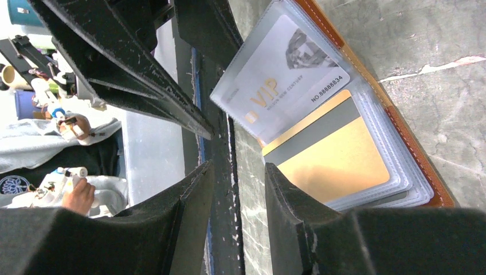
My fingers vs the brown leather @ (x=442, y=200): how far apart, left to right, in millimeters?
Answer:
Right by 97 mm
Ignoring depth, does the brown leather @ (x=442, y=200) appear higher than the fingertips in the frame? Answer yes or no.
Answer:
No
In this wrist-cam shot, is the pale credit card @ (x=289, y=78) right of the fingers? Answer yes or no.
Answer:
Yes
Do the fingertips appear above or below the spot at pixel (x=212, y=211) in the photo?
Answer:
Above
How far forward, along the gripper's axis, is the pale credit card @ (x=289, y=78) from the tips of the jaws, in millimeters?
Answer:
48 mm
